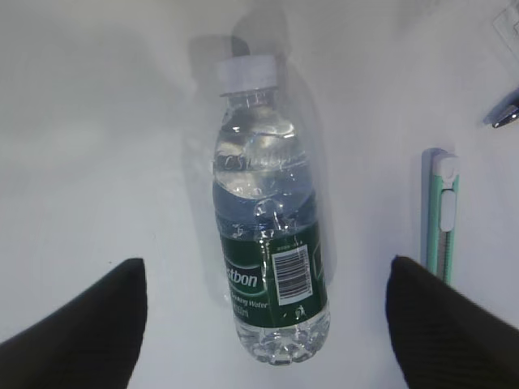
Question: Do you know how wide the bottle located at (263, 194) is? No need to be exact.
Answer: 2 in

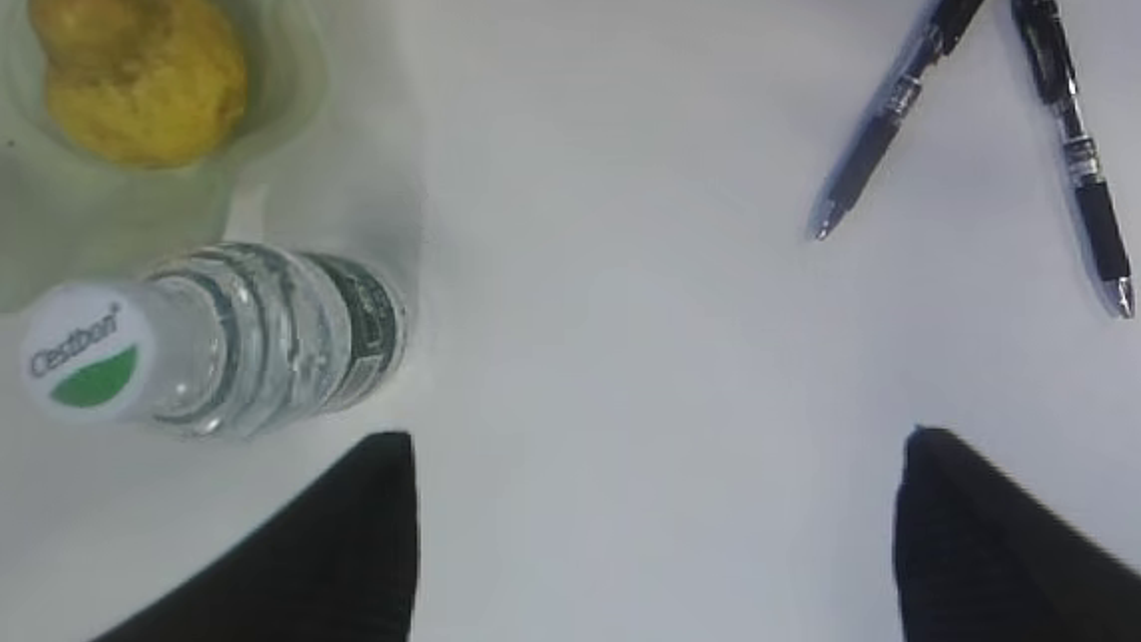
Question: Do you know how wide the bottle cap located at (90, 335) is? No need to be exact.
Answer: 1 in

